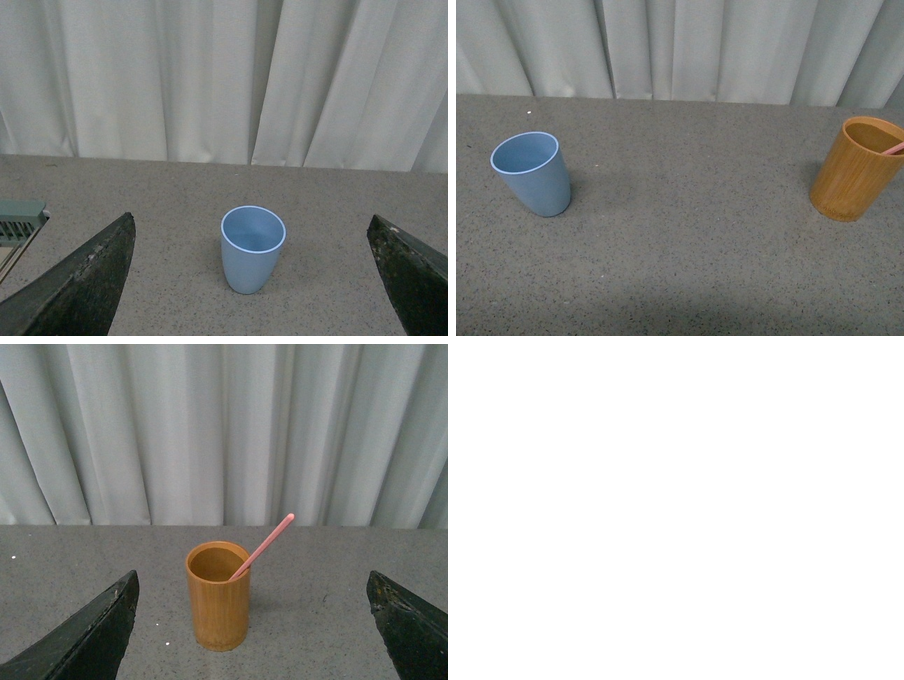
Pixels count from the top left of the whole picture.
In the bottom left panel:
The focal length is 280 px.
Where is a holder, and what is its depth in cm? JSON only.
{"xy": [219, 613], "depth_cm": 34.0}
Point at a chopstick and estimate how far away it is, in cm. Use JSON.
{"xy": [263, 547], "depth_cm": 30.3}
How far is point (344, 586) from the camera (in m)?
0.485
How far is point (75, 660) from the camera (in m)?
0.065
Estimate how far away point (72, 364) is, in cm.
46.0
